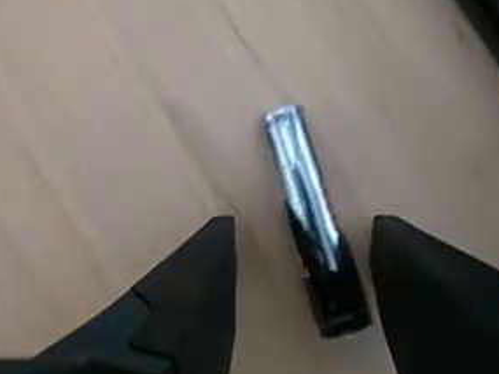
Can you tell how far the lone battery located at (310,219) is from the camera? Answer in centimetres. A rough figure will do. 11 centimetres.
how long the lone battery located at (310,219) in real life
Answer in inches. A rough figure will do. 2 inches.
